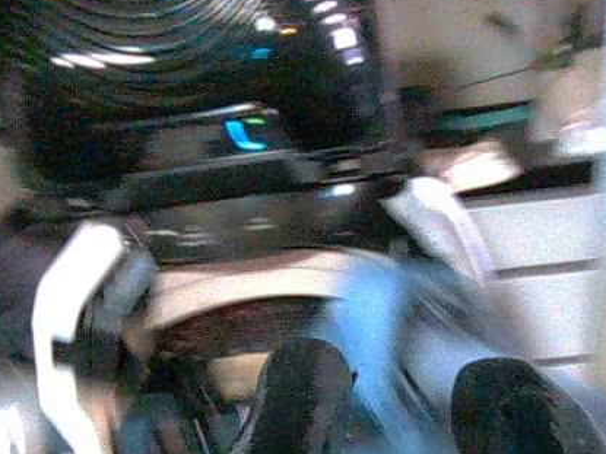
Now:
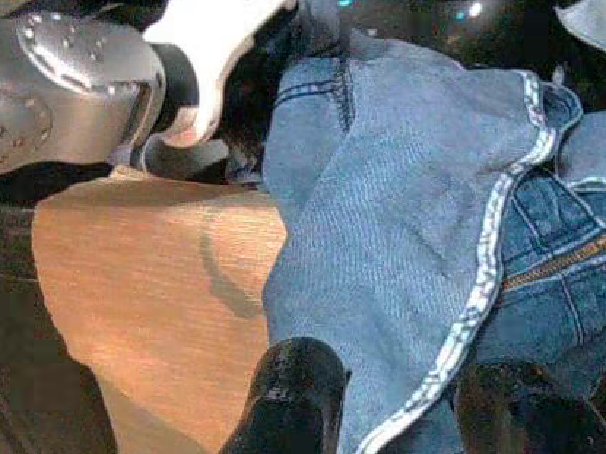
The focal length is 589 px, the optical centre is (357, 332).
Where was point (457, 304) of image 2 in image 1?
hidden
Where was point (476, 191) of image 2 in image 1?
hidden
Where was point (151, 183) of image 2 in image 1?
hidden
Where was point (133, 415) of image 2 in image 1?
out of view
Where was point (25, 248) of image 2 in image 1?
out of view
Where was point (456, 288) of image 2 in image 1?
hidden
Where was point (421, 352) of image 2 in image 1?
out of view
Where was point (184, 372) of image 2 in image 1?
out of view
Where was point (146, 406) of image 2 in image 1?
out of view
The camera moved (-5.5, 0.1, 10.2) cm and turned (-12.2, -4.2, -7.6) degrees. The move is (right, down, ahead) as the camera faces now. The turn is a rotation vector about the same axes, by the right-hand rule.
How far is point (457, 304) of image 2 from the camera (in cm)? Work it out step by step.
In image 1: hidden, so can't triangulate
Depth by eye ≈ 28.6 cm
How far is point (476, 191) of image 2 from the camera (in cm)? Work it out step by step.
In image 1: hidden, so can't triangulate
Depth by eye ≈ 29.6 cm
